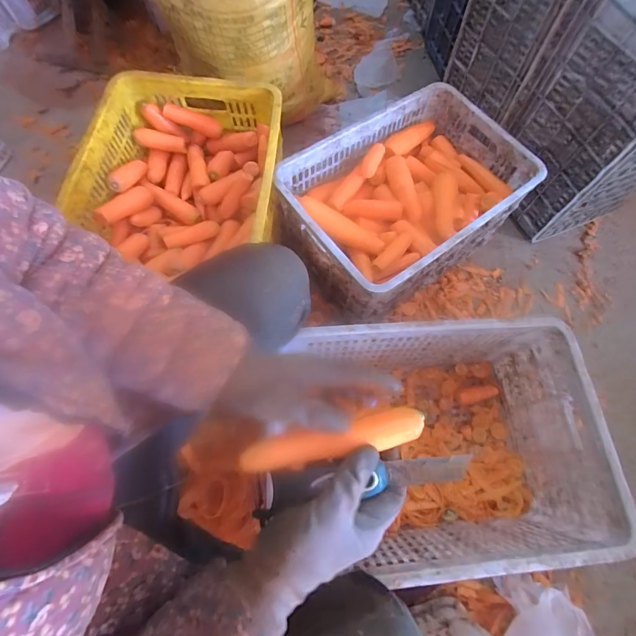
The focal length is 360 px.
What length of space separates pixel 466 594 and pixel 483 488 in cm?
19.9

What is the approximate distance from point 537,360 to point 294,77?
944 millimetres

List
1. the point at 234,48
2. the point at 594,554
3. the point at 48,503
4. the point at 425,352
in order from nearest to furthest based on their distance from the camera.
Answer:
the point at 48,503 → the point at 594,554 → the point at 425,352 → the point at 234,48

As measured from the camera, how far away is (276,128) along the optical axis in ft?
2.386

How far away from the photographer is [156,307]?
302 mm

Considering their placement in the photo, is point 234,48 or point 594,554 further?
point 234,48

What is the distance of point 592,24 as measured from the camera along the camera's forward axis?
0.631m

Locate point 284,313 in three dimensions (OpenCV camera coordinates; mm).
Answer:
(-41, -7, 457)

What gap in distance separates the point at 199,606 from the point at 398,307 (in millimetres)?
756

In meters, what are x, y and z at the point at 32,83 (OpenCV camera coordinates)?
(-1.039, -0.864, 1.324)

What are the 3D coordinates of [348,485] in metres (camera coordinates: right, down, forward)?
(0.025, 0.127, 0.278)

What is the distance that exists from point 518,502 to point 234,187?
91.4 centimetres

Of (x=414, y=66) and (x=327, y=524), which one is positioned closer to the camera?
(x=327, y=524)

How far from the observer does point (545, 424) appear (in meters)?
0.680

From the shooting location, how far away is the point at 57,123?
118.8cm

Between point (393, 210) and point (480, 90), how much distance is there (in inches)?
20.53

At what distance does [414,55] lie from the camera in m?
1.317

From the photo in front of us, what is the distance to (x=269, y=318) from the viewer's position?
0.445 meters

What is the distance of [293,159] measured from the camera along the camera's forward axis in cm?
73.0

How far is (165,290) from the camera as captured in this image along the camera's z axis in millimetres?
314

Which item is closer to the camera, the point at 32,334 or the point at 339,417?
the point at 32,334

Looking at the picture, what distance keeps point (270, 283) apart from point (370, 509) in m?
0.263

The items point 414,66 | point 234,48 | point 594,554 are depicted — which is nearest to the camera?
point 594,554
